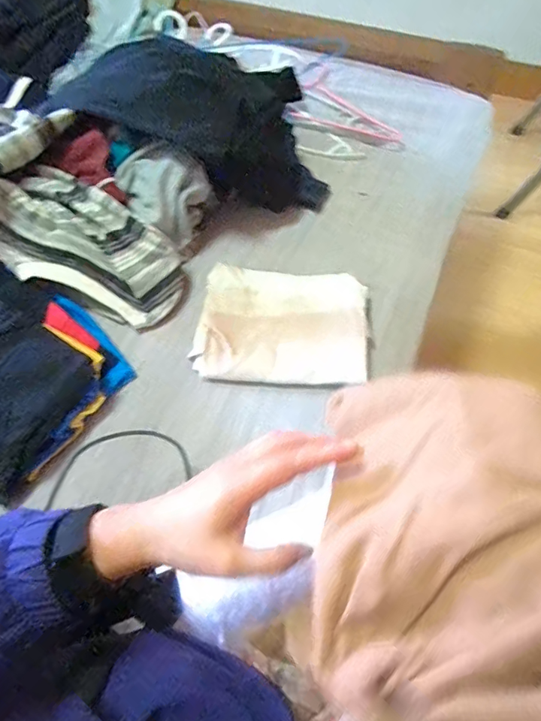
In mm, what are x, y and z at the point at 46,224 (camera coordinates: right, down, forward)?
(-323, -197, 669)

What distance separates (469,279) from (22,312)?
3.536 ft

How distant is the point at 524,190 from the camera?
4.034 feet

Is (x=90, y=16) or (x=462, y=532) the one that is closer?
(x=462, y=532)

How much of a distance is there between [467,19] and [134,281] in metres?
1.973

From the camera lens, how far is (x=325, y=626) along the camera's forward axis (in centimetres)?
23.3

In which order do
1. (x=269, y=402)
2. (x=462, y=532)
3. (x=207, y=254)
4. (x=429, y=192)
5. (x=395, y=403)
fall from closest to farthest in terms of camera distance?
(x=462, y=532), (x=395, y=403), (x=269, y=402), (x=207, y=254), (x=429, y=192)

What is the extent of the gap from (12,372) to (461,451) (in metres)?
0.548

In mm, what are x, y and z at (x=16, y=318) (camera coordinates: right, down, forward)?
(-339, -57, 618)

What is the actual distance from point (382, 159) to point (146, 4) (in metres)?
0.667

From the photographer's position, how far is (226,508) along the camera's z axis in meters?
0.281

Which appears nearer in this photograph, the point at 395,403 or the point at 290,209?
the point at 395,403

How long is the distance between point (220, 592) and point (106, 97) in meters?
0.696

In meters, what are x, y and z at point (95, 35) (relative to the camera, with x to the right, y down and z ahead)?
(-0.386, -0.716, 1.020)

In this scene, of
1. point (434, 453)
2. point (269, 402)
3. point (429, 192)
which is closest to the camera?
point (434, 453)

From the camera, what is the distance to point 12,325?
61.0cm

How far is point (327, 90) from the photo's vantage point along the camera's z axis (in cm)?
95.4

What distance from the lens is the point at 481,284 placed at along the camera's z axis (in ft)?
4.066

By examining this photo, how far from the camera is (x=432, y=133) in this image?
94.0 cm

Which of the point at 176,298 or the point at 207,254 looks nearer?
the point at 176,298

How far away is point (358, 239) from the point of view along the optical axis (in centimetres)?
81.3

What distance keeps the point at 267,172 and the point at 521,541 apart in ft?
2.326

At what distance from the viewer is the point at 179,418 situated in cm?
64.7
